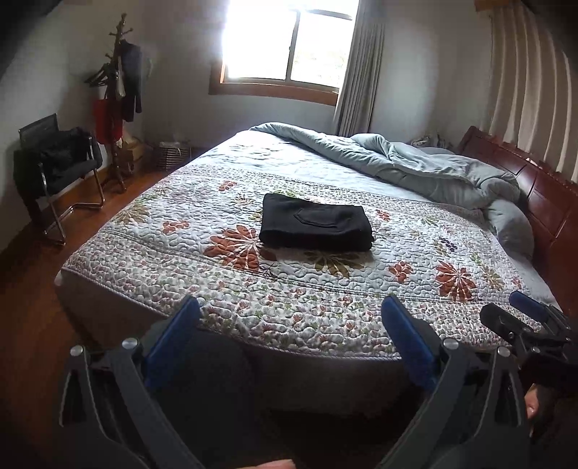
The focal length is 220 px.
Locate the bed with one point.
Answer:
[253,364]

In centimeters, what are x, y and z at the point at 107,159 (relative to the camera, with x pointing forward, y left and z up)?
(154.6, 182.4, 77.3)

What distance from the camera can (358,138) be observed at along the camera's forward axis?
154.9 centimetres

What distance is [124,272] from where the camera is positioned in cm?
37.3

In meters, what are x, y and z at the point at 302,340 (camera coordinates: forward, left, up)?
(0.349, -0.021, -0.176)

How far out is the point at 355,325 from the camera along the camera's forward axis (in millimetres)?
384

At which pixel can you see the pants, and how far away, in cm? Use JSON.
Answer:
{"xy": [316, 227], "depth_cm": 55.5}

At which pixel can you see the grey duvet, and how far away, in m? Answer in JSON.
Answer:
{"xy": [434, 170], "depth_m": 1.006}

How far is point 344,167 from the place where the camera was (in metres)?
1.27

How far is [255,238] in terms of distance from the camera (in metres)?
0.55

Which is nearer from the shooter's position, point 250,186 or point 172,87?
point 250,186

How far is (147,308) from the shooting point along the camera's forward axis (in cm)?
33.3

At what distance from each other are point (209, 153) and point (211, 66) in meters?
1.51

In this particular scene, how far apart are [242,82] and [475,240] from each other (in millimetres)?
2447

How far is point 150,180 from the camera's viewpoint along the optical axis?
5.986ft

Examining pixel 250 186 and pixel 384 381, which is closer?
pixel 384 381

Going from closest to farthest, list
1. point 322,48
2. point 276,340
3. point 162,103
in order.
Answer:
1. point 276,340
2. point 322,48
3. point 162,103

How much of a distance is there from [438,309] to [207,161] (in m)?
1.14

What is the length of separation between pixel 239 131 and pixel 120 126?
127.4cm

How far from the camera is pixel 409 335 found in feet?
0.28
